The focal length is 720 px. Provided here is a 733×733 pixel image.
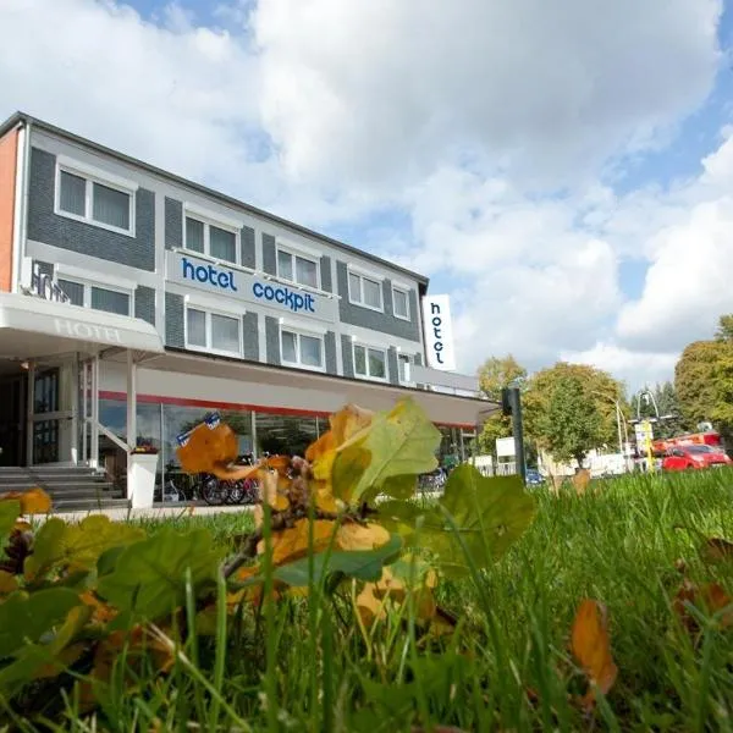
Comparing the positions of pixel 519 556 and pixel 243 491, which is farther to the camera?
pixel 243 491

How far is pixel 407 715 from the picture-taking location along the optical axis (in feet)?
1.67

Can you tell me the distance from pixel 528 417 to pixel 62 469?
39.3m

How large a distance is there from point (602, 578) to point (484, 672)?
569mm

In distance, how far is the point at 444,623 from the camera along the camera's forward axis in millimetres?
920

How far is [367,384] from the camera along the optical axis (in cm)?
2141

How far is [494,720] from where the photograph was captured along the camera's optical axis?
25.3 inches

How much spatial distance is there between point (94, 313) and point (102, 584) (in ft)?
46.2

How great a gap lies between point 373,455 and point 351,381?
785 inches

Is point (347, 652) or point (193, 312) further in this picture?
point (193, 312)

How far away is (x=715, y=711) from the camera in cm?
61

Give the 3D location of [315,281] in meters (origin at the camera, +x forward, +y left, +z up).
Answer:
(24.70, 1.73, 2.90)

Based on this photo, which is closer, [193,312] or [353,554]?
[353,554]

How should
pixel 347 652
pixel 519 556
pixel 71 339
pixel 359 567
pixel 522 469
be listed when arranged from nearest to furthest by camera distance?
pixel 359 567 → pixel 347 652 → pixel 519 556 → pixel 522 469 → pixel 71 339

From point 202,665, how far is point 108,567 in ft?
0.70

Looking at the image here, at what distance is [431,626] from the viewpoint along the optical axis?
0.90 metres

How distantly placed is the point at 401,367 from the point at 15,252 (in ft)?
48.4

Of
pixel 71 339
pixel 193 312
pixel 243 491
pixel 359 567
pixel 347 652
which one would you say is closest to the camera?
pixel 359 567

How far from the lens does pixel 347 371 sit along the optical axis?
2486 centimetres

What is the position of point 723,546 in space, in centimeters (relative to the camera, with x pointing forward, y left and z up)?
(125, -61, -31)

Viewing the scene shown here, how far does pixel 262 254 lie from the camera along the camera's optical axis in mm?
22844

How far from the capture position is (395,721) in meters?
0.51

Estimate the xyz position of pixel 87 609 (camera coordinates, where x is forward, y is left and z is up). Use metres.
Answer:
(0.70, 0.27, -0.23)
